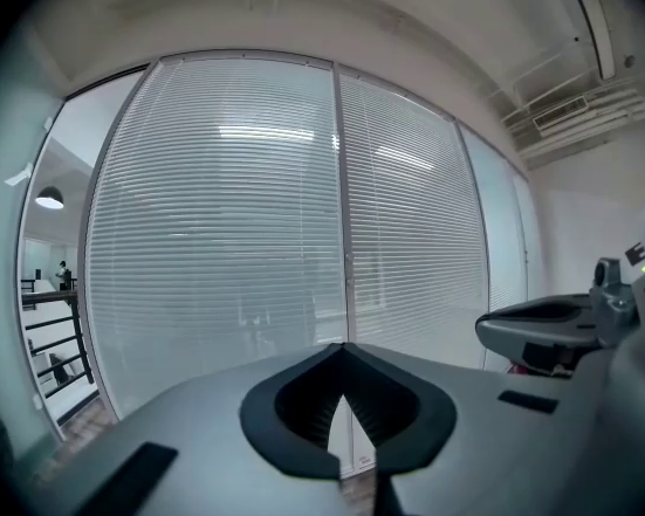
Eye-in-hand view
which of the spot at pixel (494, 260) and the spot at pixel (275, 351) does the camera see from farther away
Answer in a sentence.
The spot at pixel (494, 260) lies farther out.
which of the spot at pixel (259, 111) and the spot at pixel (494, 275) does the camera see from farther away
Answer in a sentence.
The spot at pixel (494, 275) lies farther out.
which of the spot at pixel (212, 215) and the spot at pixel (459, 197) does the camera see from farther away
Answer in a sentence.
The spot at pixel (459, 197) lies farther out.
